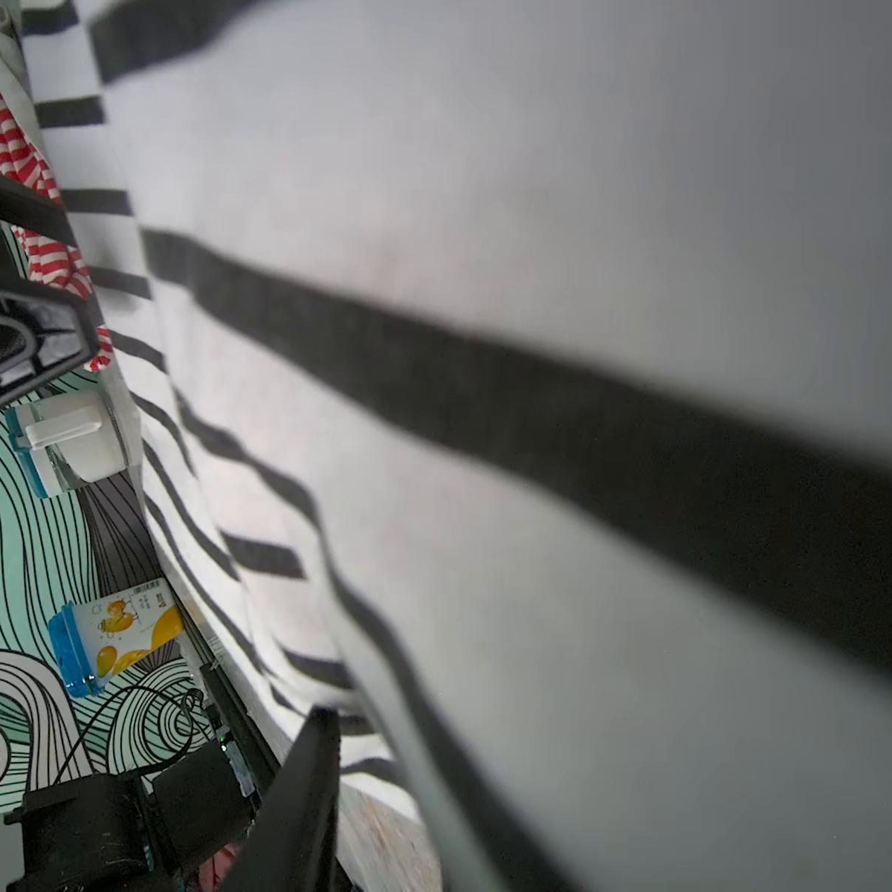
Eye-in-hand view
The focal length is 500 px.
finger-to-striped cloth at (x=7, y=153) gap (cm) = 35.0
